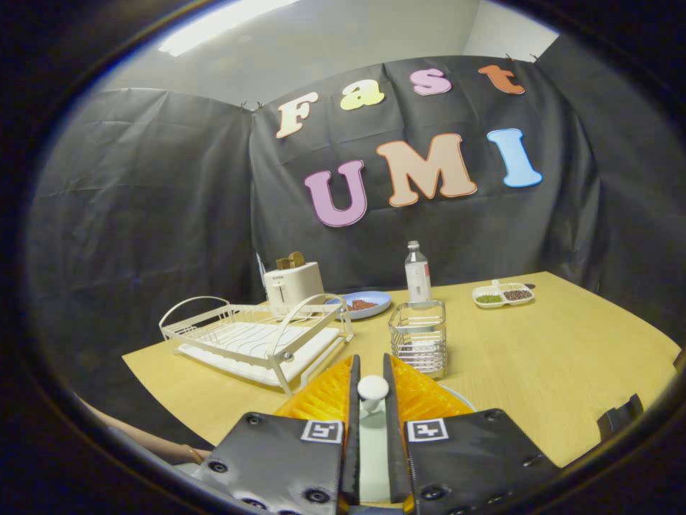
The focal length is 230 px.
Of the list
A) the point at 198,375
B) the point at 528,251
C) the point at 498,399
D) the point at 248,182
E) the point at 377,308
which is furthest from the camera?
the point at 248,182

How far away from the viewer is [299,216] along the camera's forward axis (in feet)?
3.52

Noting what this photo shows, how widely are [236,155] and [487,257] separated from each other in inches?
52.09

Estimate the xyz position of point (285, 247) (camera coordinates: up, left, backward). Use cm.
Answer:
(5.5, 27.9, -111.0)

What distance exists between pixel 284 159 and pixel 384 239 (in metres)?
0.70

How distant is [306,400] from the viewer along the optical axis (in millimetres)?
86

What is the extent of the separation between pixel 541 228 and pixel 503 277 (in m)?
0.26

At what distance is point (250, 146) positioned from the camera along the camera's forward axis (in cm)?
112.7

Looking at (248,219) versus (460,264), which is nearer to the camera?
(460,264)

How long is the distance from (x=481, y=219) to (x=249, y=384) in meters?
0.89

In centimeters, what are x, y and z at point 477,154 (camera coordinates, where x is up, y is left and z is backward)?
(47.2, -50.1, -71.4)

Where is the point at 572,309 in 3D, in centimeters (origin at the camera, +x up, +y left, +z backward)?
(-12.1, -47.3, -29.6)

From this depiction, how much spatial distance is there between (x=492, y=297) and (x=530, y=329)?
17.8 centimetres

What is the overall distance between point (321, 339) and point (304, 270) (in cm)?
29.6

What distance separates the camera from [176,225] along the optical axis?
774 mm

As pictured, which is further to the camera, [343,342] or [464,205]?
[464,205]

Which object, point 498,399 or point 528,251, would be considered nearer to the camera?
point 498,399

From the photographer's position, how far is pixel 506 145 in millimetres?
641

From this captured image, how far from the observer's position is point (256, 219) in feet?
3.76

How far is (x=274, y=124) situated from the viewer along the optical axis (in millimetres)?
1080

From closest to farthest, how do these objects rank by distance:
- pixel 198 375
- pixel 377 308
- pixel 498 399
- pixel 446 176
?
1. pixel 498 399
2. pixel 198 375
3. pixel 377 308
4. pixel 446 176

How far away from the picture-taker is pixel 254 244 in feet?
3.77

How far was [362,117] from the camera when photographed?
2.914 ft
